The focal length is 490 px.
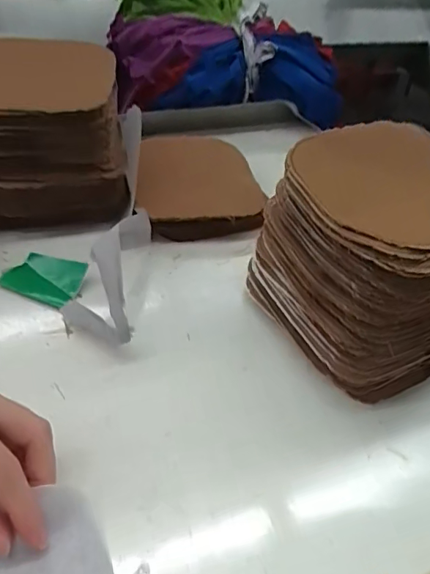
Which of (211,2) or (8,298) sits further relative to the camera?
(211,2)

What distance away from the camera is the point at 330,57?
0.653m

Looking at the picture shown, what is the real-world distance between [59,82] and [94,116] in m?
0.211

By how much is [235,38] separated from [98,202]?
0.962 ft

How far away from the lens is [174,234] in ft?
1.454

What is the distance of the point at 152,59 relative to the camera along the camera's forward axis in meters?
0.596

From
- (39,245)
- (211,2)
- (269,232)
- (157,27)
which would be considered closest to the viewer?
(269,232)

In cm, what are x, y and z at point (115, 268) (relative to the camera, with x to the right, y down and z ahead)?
(-7.0, -1.2, 34.0)

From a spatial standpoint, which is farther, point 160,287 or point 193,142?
point 193,142

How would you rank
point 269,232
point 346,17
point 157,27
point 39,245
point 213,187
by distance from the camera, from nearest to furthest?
point 269,232 < point 39,245 < point 213,187 < point 157,27 < point 346,17

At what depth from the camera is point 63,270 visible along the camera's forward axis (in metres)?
0.392

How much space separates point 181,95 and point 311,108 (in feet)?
0.654

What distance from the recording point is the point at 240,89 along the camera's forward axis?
598 millimetres

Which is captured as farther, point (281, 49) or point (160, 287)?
point (281, 49)

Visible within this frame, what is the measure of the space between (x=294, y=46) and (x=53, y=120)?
373mm

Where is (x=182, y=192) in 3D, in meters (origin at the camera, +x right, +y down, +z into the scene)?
(-0.033, -0.093, 0.489)

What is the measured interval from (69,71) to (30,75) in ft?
0.133

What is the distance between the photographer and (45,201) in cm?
42.1

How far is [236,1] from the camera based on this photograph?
660mm

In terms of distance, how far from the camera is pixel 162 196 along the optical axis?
0.485 metres

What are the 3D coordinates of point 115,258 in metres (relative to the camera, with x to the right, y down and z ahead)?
(-0.070, -0.020, 0.341)

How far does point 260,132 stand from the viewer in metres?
0.634

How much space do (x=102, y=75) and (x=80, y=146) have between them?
217 millimetres
